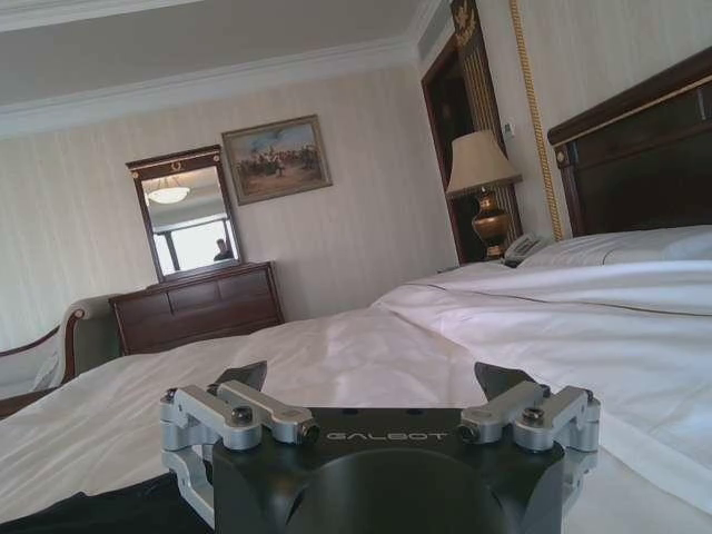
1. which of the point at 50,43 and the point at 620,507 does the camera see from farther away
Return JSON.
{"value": "point at 50,43"}
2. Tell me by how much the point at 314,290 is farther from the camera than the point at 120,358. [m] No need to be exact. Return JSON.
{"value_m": 2.0}
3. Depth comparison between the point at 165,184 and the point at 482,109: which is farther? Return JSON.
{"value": "point at 165,184"}
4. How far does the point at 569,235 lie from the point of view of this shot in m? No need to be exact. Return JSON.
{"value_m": 2.1}
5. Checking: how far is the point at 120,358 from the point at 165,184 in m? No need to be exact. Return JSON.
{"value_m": 2.2}
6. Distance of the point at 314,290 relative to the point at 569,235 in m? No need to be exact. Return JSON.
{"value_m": 2.1}
